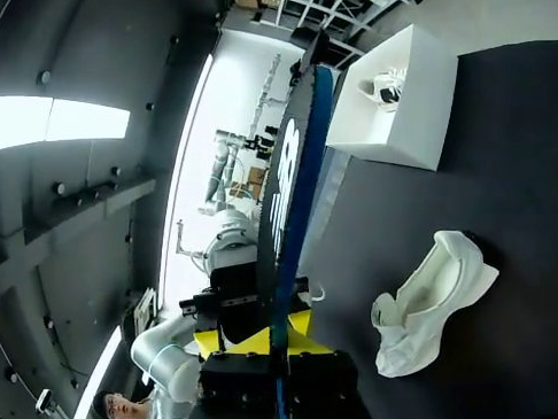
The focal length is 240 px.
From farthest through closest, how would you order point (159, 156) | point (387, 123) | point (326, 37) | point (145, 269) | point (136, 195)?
point (145, 269) > point (159, 156) > point (136, 195) > point (326, 37) > point (387, 123)

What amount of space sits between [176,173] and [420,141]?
478.8 cm

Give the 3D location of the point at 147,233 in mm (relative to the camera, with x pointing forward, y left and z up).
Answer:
(4776, 2919, -462)

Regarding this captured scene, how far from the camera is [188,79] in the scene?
4043 mm

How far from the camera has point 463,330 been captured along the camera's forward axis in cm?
25.4

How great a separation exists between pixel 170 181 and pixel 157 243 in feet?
4.708

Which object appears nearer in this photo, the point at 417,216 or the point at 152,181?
the point at 417,216

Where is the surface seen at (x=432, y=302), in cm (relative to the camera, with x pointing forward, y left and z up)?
(29.7, -23.8, -13.6)

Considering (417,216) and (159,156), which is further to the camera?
(159,156)

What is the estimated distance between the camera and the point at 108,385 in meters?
2.756

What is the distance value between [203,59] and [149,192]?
291.5 centimetres

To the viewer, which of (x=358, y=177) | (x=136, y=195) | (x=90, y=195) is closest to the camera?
(x=358, y=177)

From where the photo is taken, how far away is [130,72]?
2.797m

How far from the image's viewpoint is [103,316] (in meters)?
3.568

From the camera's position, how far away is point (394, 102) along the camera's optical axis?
22.90 inches

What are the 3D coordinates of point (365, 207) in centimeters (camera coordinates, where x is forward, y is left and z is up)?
(68.2, -25.5, 1.1)

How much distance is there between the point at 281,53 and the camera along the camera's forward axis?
4.023 m

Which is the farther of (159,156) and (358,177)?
(159,156)

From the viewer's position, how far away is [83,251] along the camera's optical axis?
2864mm

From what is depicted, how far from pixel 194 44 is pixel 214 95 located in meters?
1.290

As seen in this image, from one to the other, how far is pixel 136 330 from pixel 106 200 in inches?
105.64

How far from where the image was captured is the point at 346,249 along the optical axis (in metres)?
0.734

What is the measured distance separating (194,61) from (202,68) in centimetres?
24.8
